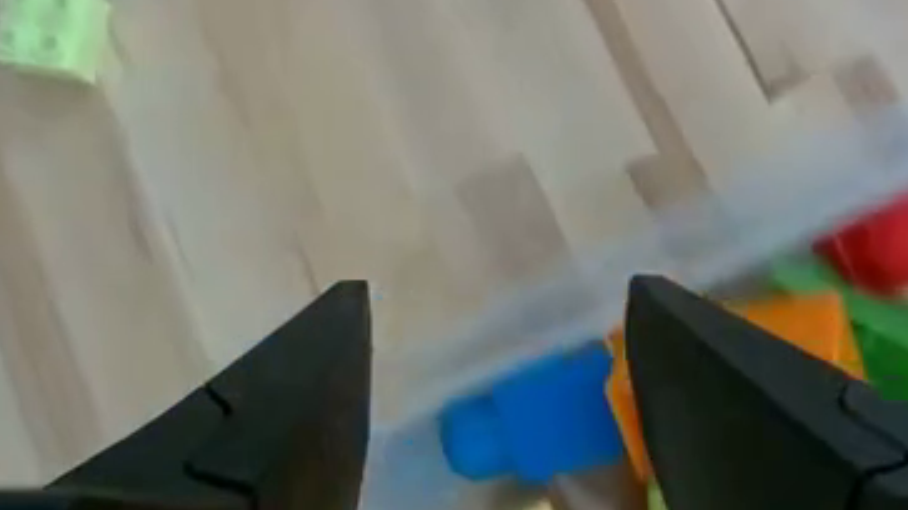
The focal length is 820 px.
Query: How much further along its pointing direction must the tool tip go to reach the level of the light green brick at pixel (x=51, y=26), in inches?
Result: Looks like 7.7 in.
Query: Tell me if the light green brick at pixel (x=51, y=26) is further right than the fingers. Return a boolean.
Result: False
